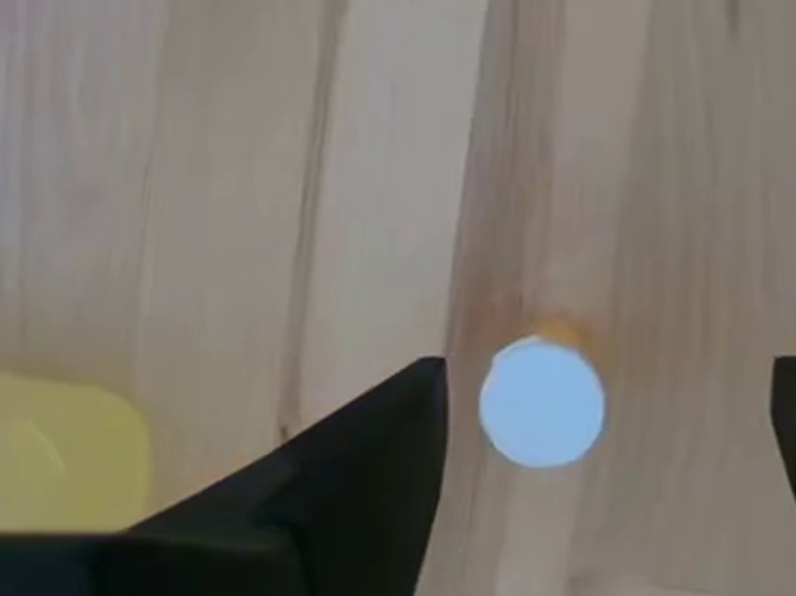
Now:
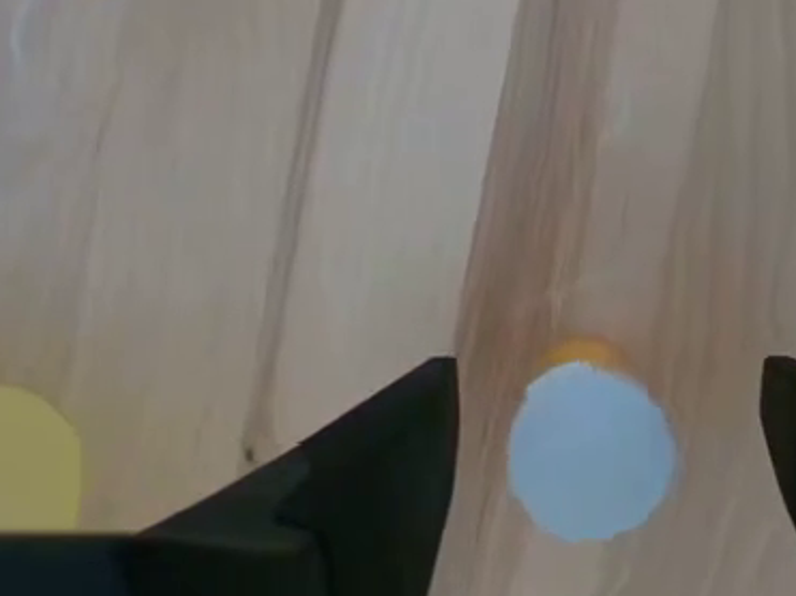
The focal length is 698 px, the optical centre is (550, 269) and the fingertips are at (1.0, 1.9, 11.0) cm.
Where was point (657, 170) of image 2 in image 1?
[605, 173]
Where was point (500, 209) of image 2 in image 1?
[477, 216]
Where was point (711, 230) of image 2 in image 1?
[649, 222]
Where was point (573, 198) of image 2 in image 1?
[536, 202]
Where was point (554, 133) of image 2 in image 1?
[517, 149]
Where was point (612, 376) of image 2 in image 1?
[560, 348]
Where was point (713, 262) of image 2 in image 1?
[653, 248]
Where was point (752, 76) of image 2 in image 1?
[676, 93]
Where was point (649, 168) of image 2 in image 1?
[598, 171]
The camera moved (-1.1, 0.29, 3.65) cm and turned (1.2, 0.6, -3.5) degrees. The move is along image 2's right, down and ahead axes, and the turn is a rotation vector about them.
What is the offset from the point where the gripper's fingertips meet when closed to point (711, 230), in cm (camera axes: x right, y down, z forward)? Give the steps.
Same point in image 1: (649, 222)
Lens distortion: small
Without the rotation = (649, 222) rotated by (-1.2, -0.6, 3.5) degrees = (644, 243)
Shift in x = 644 − 711 = -67 px
Pixels from centre = 644 − 550 = 94 px
Depth = (focal length × move right − pixels from centre × move ahead) / shift = (698 × (-1.1) − 94 × 3.65) / (-67) = (-767.8 − 343.1) / (-67) = -1110.9 / (-67) = 16.6 cm
Right of the camera = (x − centre x) × depth / focal length = (711 − 550) × 16.6 / 698 = 3.8 cm
Down from the camera = (y − centre y) × depth / focal length = (230 − 269) × 16.6 / 698 = -0.9 cm
From the fingertips = (right, down, depth) − fingertips = (3.8, -0.9, 16.6) − (1.0, 1.9, 11.0) = (2.8, -2.8, 5.6) cm
Between the fingers? no
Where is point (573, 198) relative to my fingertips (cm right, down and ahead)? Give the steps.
Same point in image 1: (536, 202)
Lens distortion: small
Without the rotation = (536, 202) rotated by (-1.2, -0.6, 3.5) degrees = (532, 216)
Shift in x = 532 − 573 = -41 px
Pixels from centre = 532 − 550 = -18 px
Depth = (focal length × move right − pixels from centre × move ahead) / shift = (698 × (-1.1) − (-18) × 3.65) / (-41) = (-767.8 − (-65.7)) / (-41) = -702.1 / (-41) = 17.1 cm
Right of the camera = (x − centre x) × depth / focal length = (573 − 550) × 17.1 / 698 = 0.6 cm
Down from the camera = (y − centre y) × depth / focal length = (198 − 269) × 17.1 / 698 = -1.7 cm
From the fingertips = (right, down, depth) − fingertips = (0.6, -1.7, 17.1) − (1.0, 1.9, 11.0) = (-0.4, -3.6, 6.1) cm
Between the fingers? no
